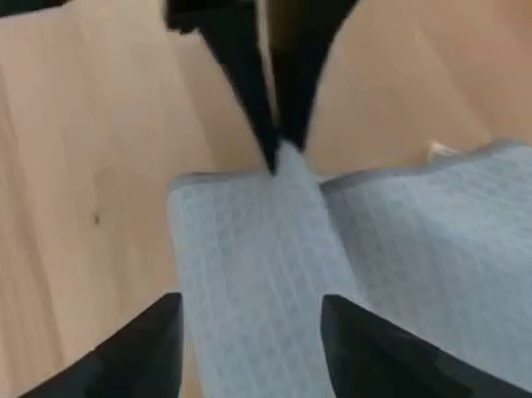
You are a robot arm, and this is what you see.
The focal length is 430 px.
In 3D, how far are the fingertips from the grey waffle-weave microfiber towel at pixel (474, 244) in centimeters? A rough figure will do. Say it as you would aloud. fourteen centimetres
